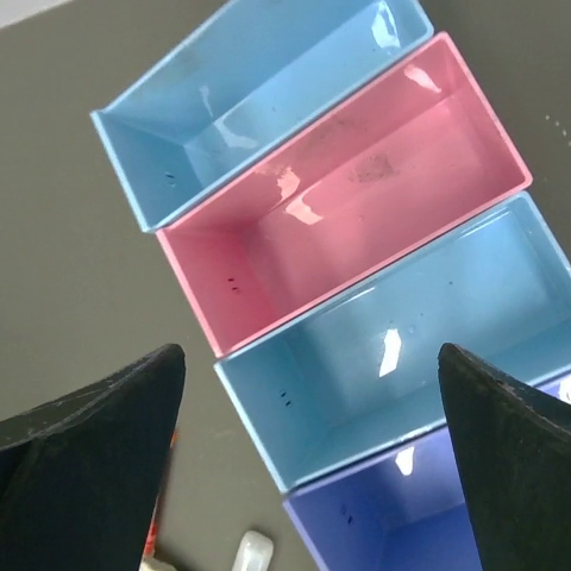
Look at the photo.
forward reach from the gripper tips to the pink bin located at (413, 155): 151 millimetres.
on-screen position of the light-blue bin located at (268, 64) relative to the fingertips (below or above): Above.
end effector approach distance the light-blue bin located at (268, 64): 199 millimetres.
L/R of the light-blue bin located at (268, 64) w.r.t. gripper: Left.
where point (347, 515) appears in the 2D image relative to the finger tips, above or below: Below.
